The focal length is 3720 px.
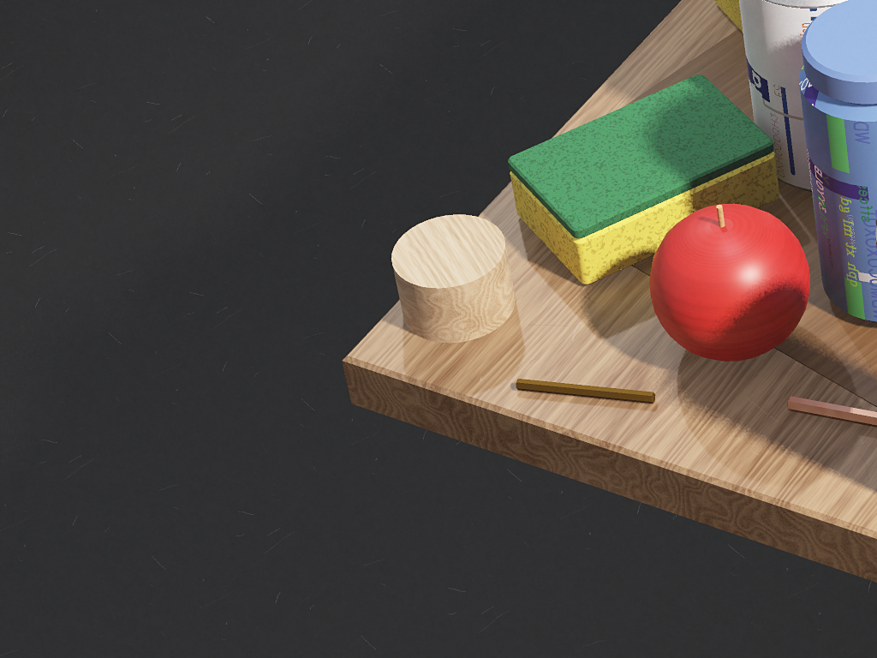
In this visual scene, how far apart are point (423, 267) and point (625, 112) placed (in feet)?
0.424

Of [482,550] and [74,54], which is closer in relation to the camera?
[482,550]

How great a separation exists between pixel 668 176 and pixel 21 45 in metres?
1.439

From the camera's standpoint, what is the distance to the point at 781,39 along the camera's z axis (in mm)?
1607

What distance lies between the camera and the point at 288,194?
2.789 meters

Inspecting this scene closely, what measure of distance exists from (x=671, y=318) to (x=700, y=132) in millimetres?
128

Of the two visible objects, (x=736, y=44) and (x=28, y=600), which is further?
(x=28, y=600)

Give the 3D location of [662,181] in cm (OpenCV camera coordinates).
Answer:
(9.8, -6.5, 163.2)

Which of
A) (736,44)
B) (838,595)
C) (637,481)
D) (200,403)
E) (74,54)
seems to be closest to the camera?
(637,481)

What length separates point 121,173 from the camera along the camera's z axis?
2.843 metres

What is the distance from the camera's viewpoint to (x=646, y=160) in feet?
5.397

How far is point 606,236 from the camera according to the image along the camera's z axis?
5.330 ft

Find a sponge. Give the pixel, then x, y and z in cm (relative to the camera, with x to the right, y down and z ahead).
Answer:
[641, 176], at (8.9, -6.7, 163.7)

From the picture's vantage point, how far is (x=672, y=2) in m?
2.901

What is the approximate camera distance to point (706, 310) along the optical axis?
154.6 centimetres

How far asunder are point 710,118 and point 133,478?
3.243 feet

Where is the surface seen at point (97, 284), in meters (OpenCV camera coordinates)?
(-0.252, -0.033, 2.743)

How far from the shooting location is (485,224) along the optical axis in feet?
5.353
